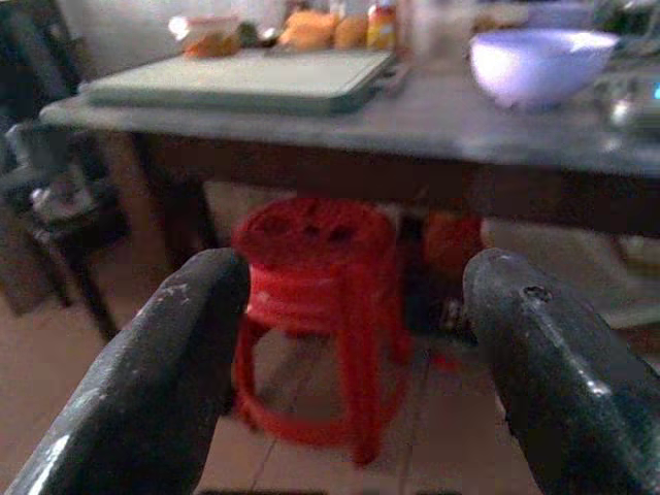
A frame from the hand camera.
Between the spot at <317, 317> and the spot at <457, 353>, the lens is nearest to the spot at <317, 317>.
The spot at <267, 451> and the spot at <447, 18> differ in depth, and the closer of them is the spot at <447, 18>.
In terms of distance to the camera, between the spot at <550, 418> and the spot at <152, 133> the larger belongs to the spot at <152, 133>.
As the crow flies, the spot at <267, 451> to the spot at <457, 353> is 19.4 inches.
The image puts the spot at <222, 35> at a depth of 25.3 inches.
